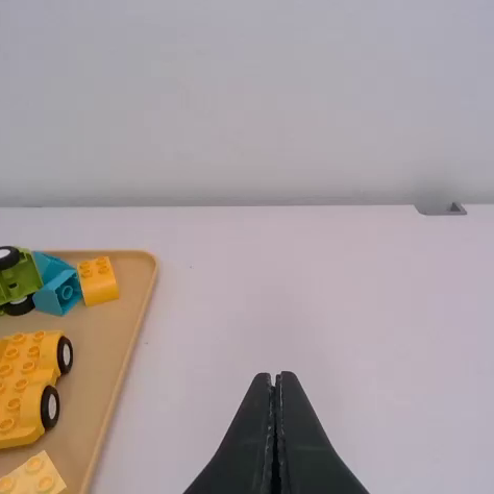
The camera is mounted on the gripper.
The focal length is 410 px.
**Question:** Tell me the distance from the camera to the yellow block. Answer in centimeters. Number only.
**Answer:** 38.6

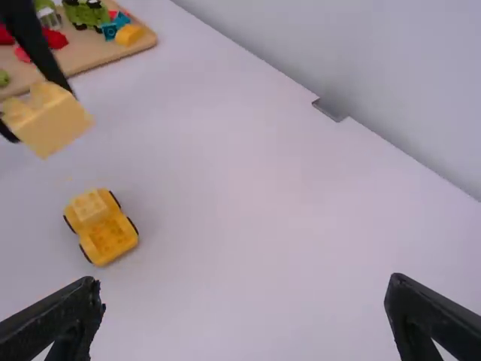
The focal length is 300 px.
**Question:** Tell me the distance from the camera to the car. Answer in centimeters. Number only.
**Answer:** 34.2

